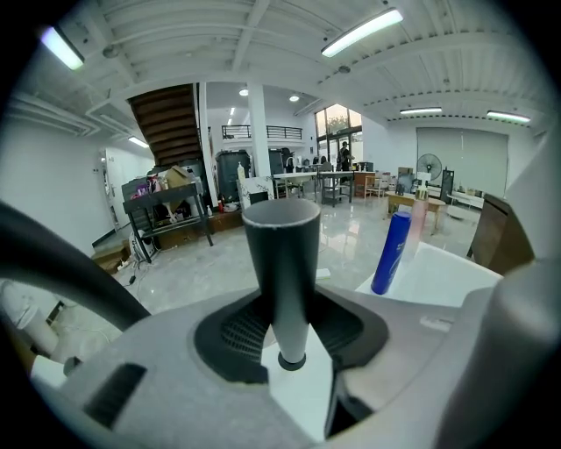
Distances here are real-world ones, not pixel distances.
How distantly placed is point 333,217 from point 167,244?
112.49 inches

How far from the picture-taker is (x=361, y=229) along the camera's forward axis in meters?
1.872

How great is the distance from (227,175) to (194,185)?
853mm

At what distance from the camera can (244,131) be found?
6.914 meters

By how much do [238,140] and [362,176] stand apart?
6809 millimetres

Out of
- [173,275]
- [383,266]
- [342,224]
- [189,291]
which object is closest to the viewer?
[383,266]

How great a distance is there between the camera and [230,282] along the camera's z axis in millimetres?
1104

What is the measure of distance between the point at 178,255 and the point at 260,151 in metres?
2.056

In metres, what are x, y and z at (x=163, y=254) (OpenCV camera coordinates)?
(-1.787, 0.472, 1.521)

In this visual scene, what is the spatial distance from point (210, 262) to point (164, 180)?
1422 millimetres

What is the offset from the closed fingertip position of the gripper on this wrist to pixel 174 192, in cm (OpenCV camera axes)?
(-133.8, -42.1, 120.2)

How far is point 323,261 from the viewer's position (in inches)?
50.93

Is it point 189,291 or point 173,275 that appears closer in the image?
point 189,291

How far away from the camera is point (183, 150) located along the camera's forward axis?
2.702 m

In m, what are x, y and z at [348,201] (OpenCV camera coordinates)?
(1.740, -0.591, 3.402)

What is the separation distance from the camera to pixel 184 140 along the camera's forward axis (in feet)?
8.206

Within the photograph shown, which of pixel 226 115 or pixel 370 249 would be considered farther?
pixel 226 115

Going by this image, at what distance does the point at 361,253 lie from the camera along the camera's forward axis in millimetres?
1334

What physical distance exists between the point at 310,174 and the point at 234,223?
1.698 metres

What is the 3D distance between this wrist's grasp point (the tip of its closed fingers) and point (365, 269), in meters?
1.317

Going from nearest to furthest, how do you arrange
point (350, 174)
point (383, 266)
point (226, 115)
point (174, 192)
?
1. point (383, 266)
2. point (174, 192)
3. point (350, 174)
4. point (226, 115)

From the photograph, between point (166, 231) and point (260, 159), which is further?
point (260, 159)

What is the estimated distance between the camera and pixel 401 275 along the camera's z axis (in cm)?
27.9

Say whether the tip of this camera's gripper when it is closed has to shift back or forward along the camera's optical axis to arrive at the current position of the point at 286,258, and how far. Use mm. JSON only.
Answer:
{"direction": "back", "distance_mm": 51}

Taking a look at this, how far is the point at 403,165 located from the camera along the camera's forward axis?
3902mm

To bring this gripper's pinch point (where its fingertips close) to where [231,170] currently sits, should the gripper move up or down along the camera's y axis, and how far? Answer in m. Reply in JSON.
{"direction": "up", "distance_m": 0.981}

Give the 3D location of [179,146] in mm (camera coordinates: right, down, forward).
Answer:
(-2666, -1943, 2541)
